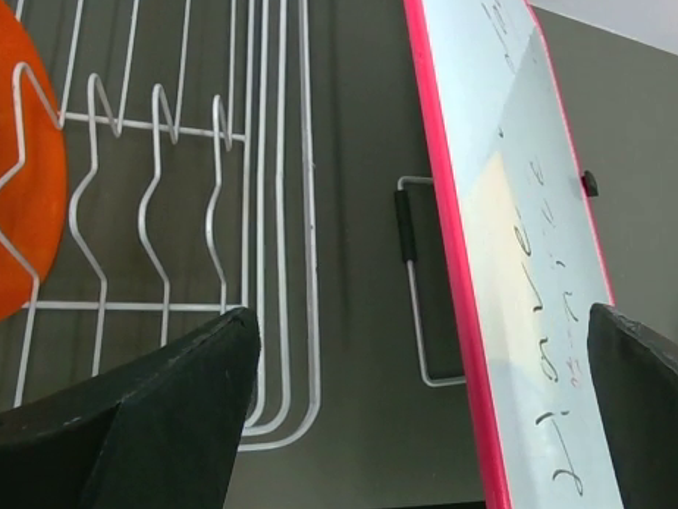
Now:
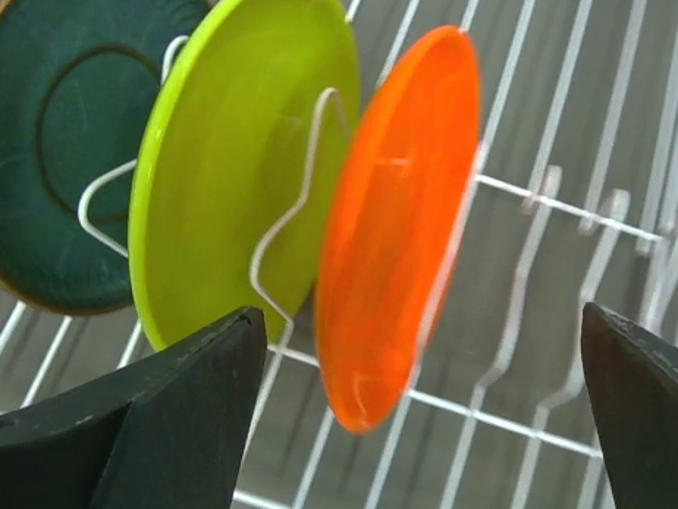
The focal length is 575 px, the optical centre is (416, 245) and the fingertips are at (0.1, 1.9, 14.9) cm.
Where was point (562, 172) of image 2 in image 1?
[163, 88]
